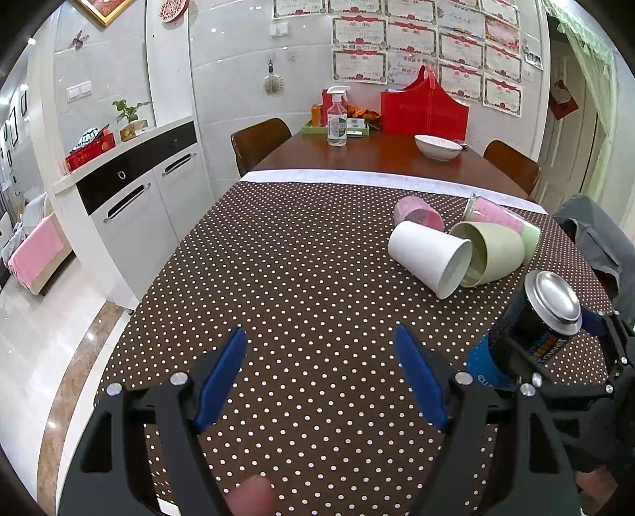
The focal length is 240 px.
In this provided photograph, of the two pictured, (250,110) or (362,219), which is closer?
(362,219)

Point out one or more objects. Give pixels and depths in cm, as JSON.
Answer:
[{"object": "white cup", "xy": [431, 258], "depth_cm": 24.1}]

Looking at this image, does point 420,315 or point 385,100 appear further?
point 385,100

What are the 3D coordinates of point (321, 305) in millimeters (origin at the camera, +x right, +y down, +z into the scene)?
(2, 44, 266)

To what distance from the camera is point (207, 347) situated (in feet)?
0.739

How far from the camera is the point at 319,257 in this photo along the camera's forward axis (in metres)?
0.327

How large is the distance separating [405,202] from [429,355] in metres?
0.286

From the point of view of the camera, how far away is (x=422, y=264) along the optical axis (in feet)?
0.823

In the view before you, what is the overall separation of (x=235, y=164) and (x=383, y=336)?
149.5 centimetres

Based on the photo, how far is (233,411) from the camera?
0.579 ft

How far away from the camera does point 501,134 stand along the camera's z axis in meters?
0.979

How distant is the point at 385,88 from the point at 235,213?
1.115 m

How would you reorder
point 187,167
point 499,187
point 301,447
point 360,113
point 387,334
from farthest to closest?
1. point 187,167
2. point 360,113
3. point 499,187
4. point 387,334
5. point 301,447

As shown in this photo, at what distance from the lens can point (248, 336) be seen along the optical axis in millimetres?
237

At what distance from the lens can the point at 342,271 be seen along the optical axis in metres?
0.304

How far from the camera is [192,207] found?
4.432 feet

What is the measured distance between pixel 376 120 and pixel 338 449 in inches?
48.76

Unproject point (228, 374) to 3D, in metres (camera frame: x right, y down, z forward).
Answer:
(-0.038, 0.045, 0.088)
